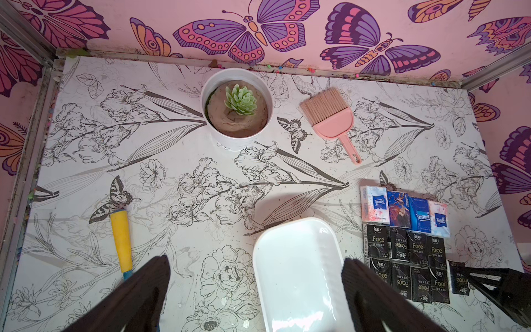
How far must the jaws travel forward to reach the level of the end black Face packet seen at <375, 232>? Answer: Around 23.6 cm forward.
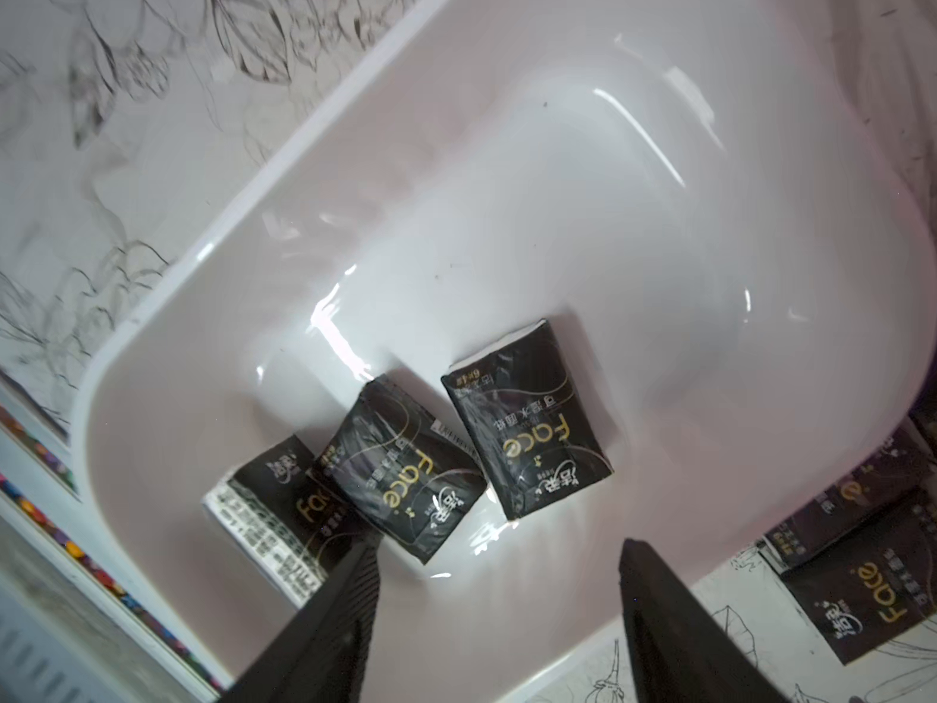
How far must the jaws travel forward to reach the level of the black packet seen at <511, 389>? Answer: Around 6.8 cm forward.
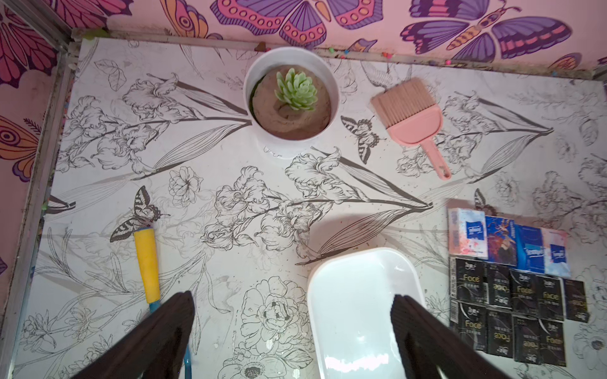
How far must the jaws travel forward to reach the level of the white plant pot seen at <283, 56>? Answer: Around 28.1 cm forward.
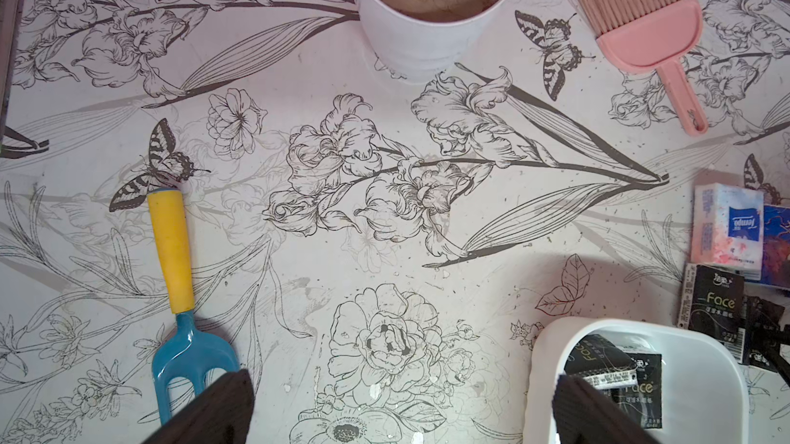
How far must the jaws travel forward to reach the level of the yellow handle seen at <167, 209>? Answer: Around 19.1 cm forward.
